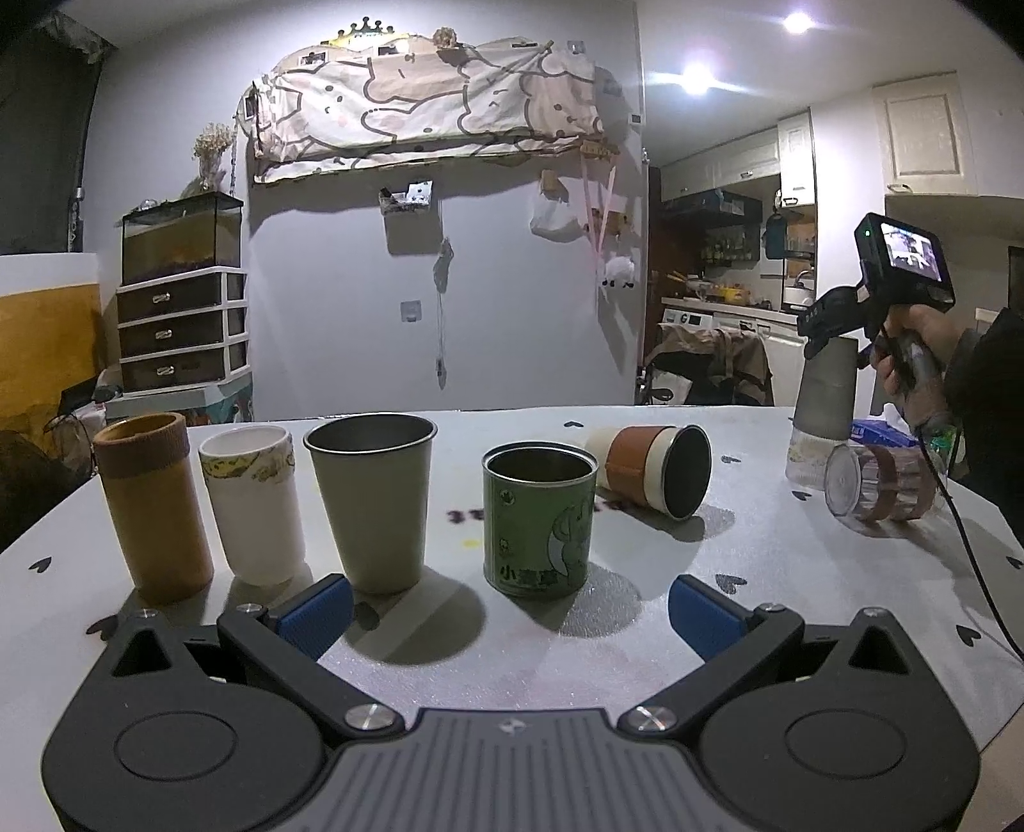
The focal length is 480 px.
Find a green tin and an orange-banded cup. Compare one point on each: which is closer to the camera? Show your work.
Green tin: pixel (541, 518), depth ~ 27.4 cm
Orange-banded cup: pixel (658, 466), depth ~ 36.4 cm
Depths: 27.4 < 36.4
Answer: green tin
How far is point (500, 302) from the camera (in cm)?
123.6
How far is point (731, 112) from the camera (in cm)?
171.5
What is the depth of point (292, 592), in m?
0.291
